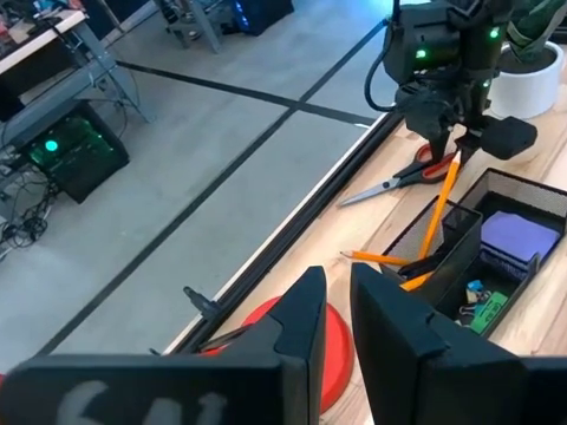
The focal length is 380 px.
i need the depth for the green eraser at pixel (x=486, y=309)
(A) 0.17 m
(B) 0.39 m
(C) 0.11 m
(D) 0.26 m
B
How far is the purple notepad at pixel (x=515, y=236) from me, looking through this camera?
(A) 2.04 m
(B) 0.94 m
(C) 0.20 m
(D) 0.43 m
D
I'd like the distance from the camera to point (x=312, y=182).
(A) 1.90 m
(B) 1.20 m
A
